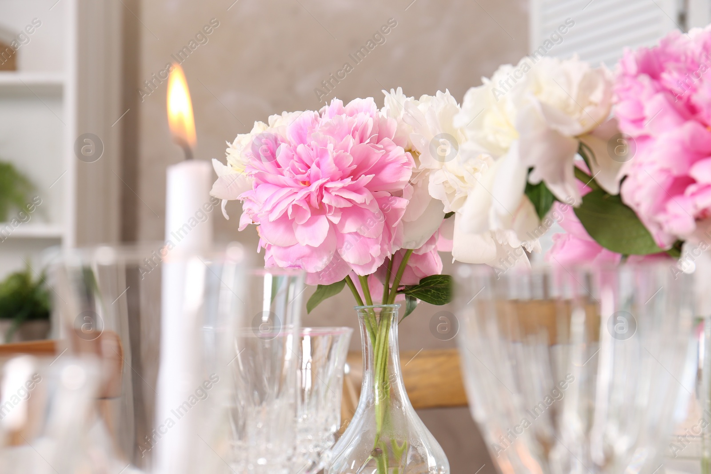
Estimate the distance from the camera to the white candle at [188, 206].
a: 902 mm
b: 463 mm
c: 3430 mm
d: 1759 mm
b: 463 mm
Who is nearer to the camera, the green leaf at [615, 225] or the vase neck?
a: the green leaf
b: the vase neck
a: the green leaf
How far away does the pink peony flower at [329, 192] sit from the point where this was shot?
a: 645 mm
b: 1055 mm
a: 645 mm
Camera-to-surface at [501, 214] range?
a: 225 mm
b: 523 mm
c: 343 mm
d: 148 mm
b: 523 mm
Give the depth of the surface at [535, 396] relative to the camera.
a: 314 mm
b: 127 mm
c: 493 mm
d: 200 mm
c: 493 mm
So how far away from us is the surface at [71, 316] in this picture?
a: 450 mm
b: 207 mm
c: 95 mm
a: 450 mm
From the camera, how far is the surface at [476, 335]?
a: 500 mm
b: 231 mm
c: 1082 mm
a: 500 mm
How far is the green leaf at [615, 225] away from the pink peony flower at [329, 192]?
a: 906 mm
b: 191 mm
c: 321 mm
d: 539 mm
b: 191 mm
